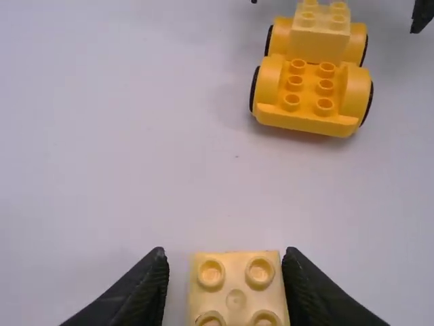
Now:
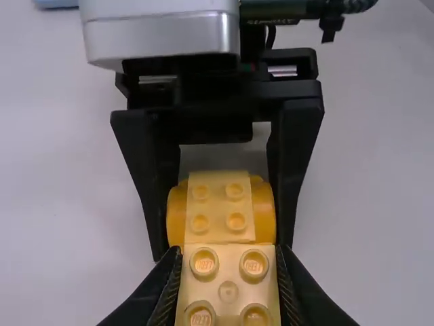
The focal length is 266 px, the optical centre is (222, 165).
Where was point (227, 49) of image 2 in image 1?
out of view
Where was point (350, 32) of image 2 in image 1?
out of view
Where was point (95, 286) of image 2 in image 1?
[179, 93]
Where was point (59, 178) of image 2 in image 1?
[152, 31]
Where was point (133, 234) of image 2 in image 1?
[212, 69]
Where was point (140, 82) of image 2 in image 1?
out of view
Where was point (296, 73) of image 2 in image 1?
out of view
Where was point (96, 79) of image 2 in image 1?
out of view
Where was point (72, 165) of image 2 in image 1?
[163, 25]
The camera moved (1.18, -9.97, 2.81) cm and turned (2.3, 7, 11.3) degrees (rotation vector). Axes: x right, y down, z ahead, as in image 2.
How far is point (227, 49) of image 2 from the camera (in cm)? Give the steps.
In image 1: out of view, so can't triangulate
Depth ≈ 7.6 cm
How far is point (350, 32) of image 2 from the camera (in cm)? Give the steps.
In image 1: out of view, so can't triangulate
Depth ≈ 29.7 cm
